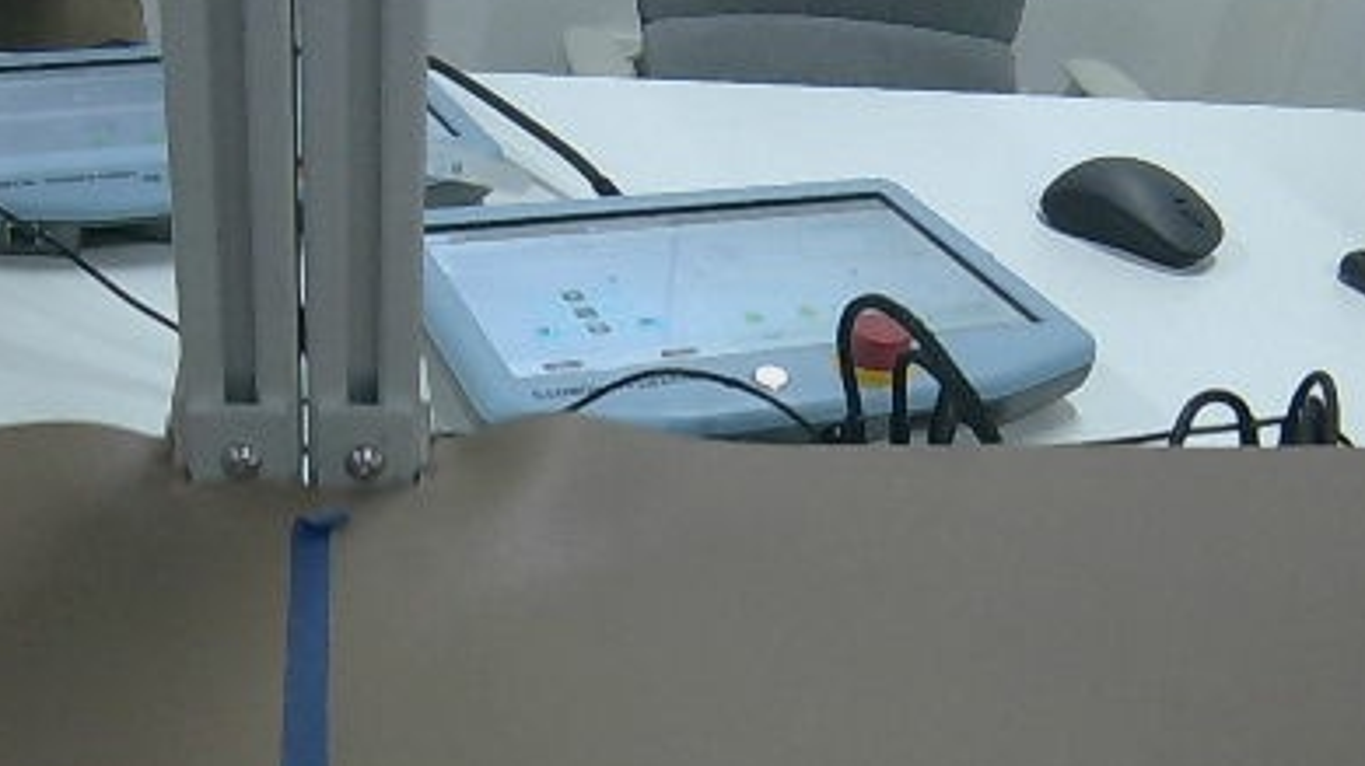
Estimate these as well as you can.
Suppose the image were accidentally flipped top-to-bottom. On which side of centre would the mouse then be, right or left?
right
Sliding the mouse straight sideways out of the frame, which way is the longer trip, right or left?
left
